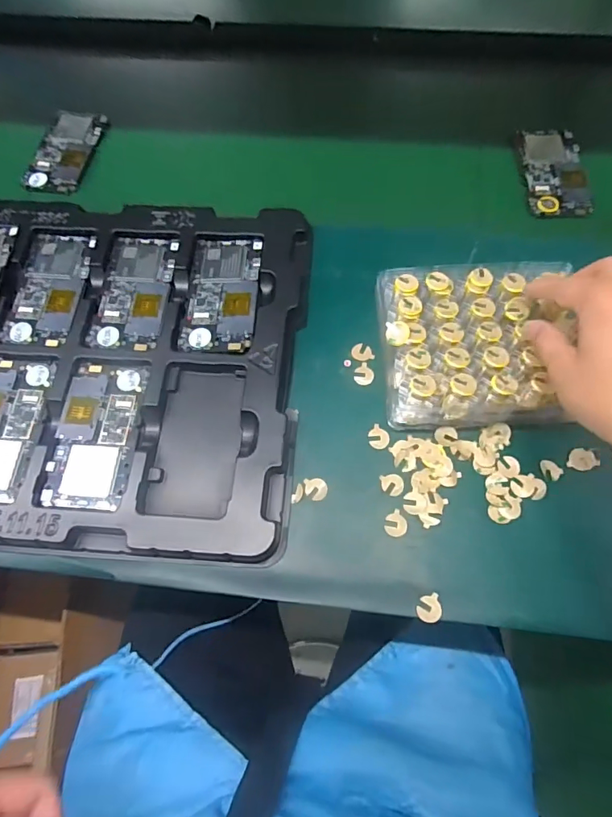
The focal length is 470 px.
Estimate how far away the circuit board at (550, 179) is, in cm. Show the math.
Edges: (545, 131), (564, 217)
Physical size ≈ 9.6 cm
Size in pixels = √((564 − 545)² + (217 − 131)²) = 88 px
Distance from the camera = focal length × physical size / size in pixels = 470 × 9.6 / 88 = 51.3 cm
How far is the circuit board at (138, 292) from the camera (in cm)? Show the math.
Edges: (145, 235), (119, 348)
Physical size ≈ 11.0 cm
Size in pixels = √((145 − 119)² + (348 − 235)²) = 116 px
Distance from the camera = focal length × physical size / size in pixels = 470 × 11.0 / 116 = 44.6 cm
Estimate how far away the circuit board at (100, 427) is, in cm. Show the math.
Edges: (111, 361), (81, 509)
Physical size ≈ 12.7 cm
Size in pixels = √((111 − 81)² + (509 − 361)²) = 151 px
Distance from the camera = focal length × physical size / size in pixels = 470 × 12.7 / 151 = 39.5 cm
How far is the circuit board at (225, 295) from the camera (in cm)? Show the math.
Edges: (226, 237), (213, 352)
Physical size ≈ 10.7 cm
Size in pixels = √((226 − 213)² + (352 − 237)²) = 116 px
Distance from the camera = focal length × physical size / size in pixels = 470 × 10.7 / 116 = 43.4 cm
